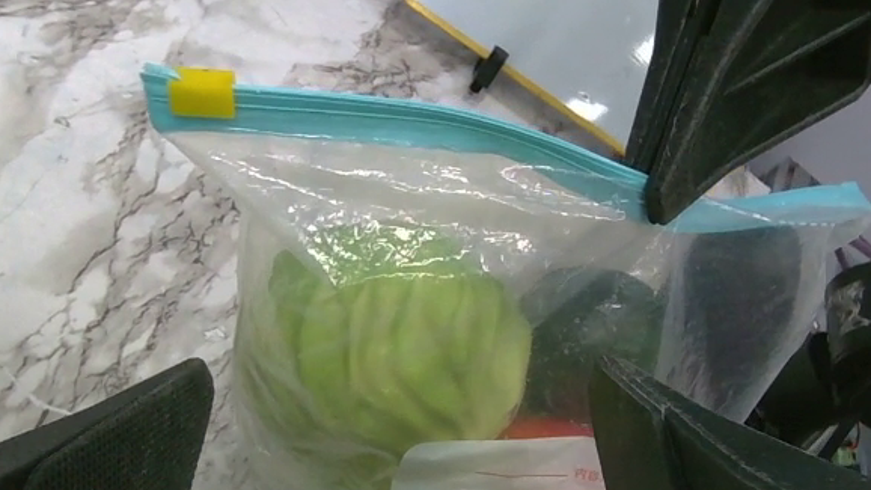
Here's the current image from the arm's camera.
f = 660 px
Measured along the approach axis, the fingertips are short of the light blue zipper strip by 5.1 centimetres.
The TCP must translate sideways to align with the light blue zipper strip, by 2.9 centimetres to the left.
